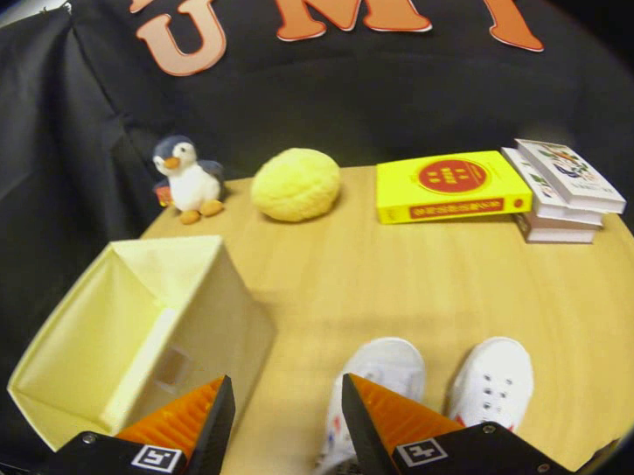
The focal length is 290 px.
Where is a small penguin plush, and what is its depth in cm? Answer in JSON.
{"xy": [192, 174], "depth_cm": 60.0}
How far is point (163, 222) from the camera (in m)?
0.708
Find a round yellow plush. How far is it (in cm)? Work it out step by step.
Pixel: (294, 192)
Edge pixels: (252, 185), (339, 185)
Size in pixels = 339 - 252 = 87 px
Real size ≈ 15.7 cm
Depth = focal length * real size / size in pixels = 290 * 15.7 / 87 = 52.3 cm
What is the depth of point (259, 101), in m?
0.673
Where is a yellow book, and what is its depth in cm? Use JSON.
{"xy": [461, 185], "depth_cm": 40.4}
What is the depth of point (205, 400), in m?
0.114
